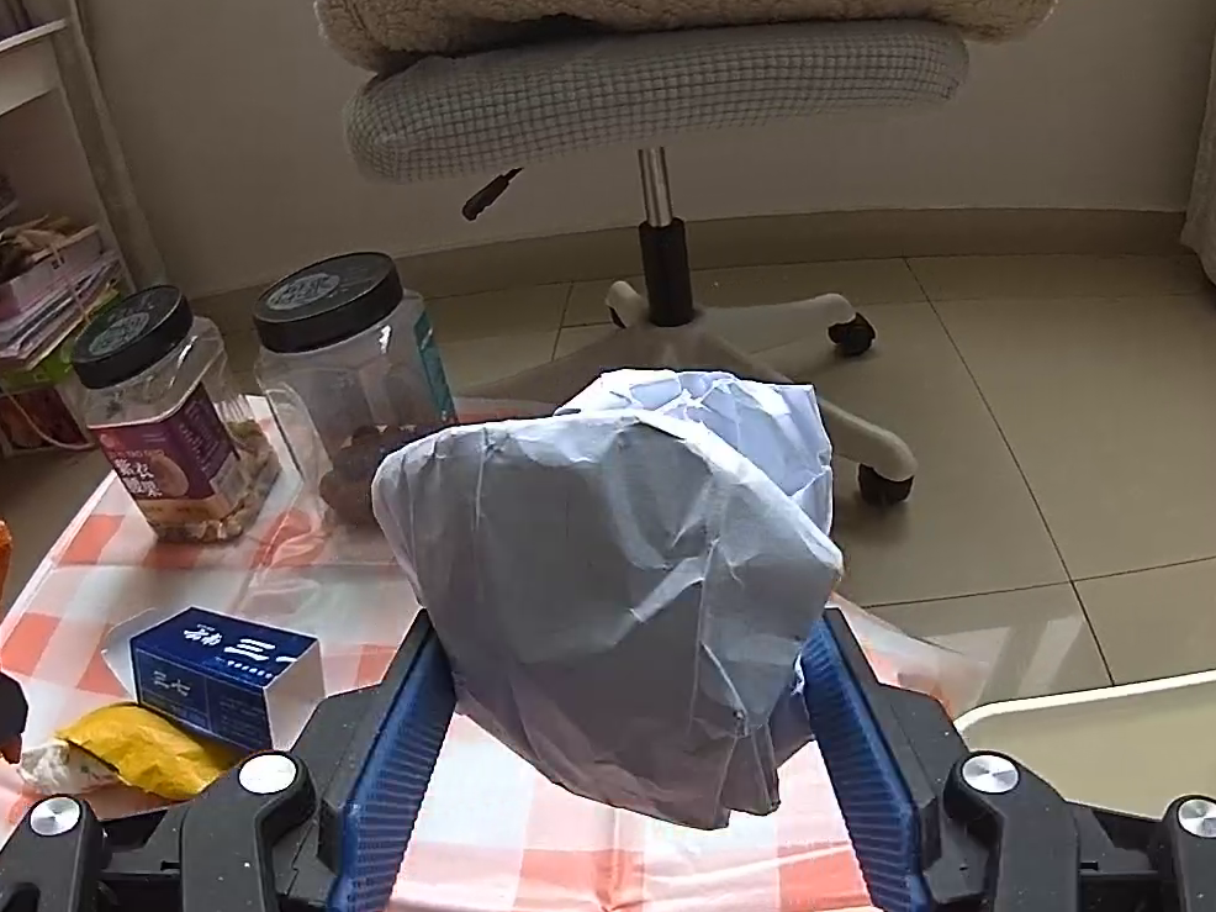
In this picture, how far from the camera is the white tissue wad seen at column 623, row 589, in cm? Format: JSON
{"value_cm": 9.5}
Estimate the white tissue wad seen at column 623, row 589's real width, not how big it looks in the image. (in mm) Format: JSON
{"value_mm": 60}
